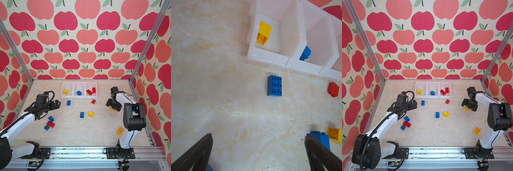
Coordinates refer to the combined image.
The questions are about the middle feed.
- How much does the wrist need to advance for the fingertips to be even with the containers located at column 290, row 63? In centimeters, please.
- 18.3 cm
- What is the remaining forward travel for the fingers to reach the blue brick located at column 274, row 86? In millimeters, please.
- 149 mm
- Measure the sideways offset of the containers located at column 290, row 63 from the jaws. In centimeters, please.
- Right by 8.7 cm
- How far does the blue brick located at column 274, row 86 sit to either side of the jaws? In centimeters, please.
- Right by 4.3 cm
